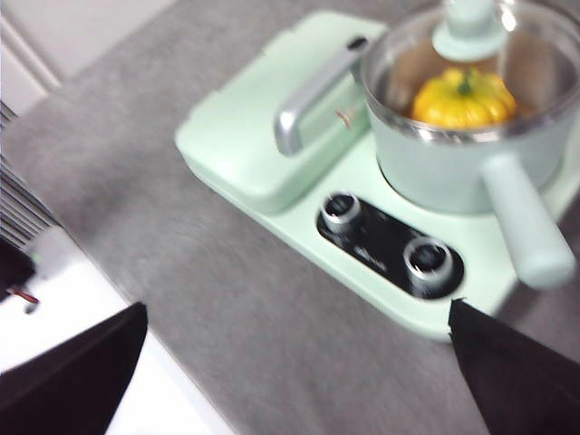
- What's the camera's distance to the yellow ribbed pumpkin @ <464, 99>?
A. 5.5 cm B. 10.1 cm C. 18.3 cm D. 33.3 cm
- D. 33.3 cm
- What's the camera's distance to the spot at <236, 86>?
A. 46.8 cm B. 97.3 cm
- A. 46.8 cm
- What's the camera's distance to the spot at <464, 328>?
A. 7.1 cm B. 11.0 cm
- B. 11.0 cm
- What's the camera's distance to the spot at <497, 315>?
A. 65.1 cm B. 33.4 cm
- B. 33.4 cm
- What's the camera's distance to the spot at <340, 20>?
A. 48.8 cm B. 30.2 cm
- A. 48.8 cm
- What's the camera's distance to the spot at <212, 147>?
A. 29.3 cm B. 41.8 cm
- B. 41.8 cm
